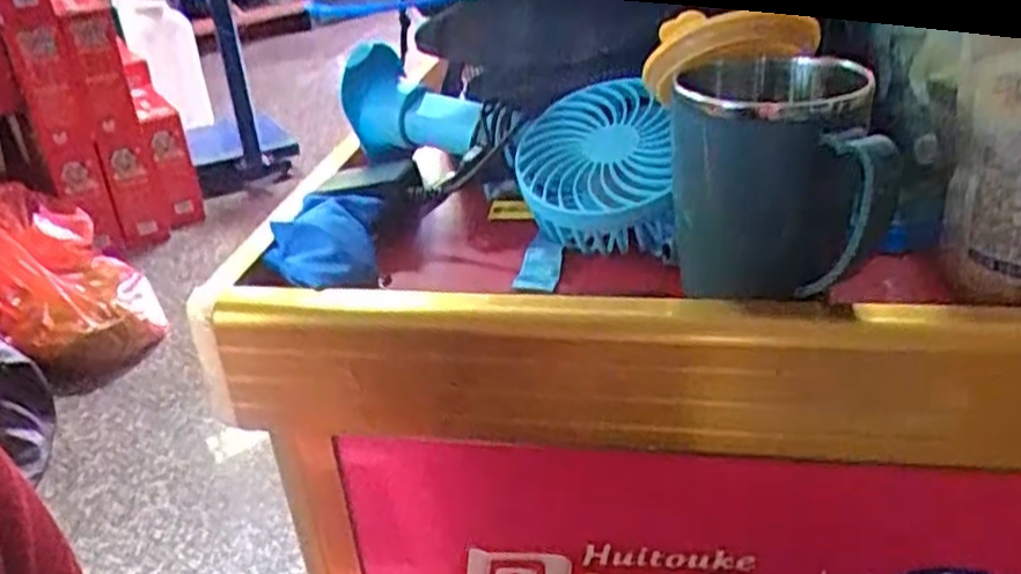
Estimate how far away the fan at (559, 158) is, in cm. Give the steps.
Opposite edges: (344, 114), (670, 162)
Physical span ≈ 18.4 cm
Span in pixels = sqrt((670 - 344)^2 + (162 - 114)^2) = 330 px
Focal length ≈ 860 px
Distance from the camera = focal length * physical span / span in pixels = 860 * 18.4 / 330 = 48.0 cm
